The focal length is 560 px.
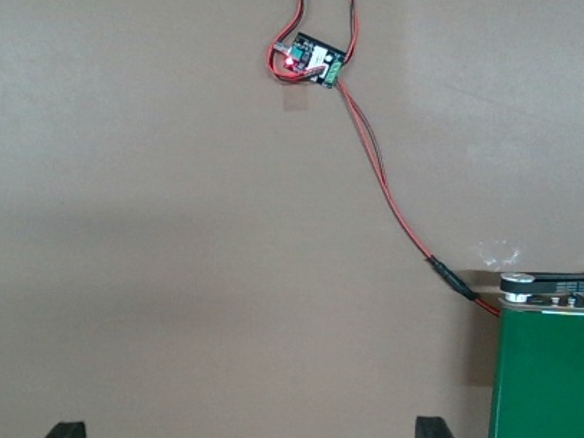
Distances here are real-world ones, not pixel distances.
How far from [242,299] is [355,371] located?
0.440 ft

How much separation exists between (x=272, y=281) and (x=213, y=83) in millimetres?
198

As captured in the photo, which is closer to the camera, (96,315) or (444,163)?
(444,163)

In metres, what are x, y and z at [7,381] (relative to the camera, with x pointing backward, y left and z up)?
(-0.574, 0.297, -0.170)

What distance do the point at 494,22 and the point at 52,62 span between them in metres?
0.41

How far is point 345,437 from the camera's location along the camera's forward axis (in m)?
0.56

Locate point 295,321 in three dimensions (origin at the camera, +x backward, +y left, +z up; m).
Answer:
(-0.551, -0.003, -0.102)

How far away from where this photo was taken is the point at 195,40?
0.52 metres

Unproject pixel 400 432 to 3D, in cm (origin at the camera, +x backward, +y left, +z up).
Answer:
(-56.2, -11.0, -21.8)

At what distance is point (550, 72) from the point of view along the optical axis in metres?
0.51

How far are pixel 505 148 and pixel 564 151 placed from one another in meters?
0.05

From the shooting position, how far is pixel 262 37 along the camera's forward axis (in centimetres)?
51.5

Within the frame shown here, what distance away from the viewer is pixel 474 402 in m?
0.55

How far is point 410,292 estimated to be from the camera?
1.778 ft

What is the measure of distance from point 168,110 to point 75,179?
0.379 ft

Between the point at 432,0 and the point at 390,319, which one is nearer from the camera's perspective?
the point at 432,0

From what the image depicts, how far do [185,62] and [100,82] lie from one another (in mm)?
84

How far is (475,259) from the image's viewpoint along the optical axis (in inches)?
21.04

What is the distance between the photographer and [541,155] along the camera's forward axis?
0.52 m

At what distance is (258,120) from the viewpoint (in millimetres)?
526

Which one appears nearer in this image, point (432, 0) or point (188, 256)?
point (432, 0)
